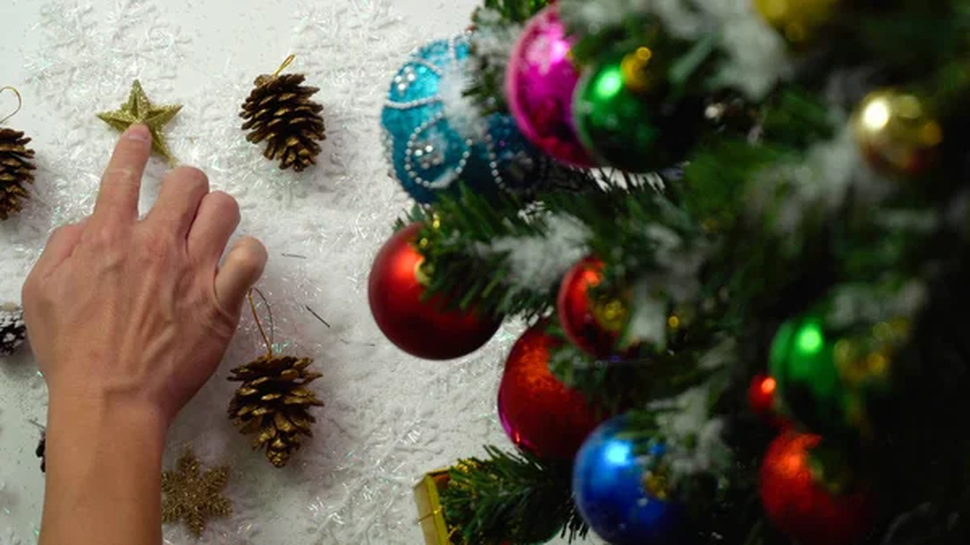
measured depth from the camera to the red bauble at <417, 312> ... 659 mm
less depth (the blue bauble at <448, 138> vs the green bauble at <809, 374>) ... The green bauble
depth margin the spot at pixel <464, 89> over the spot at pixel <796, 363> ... 136 mm
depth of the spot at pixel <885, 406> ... 506 mm
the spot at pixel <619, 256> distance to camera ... 576 mm
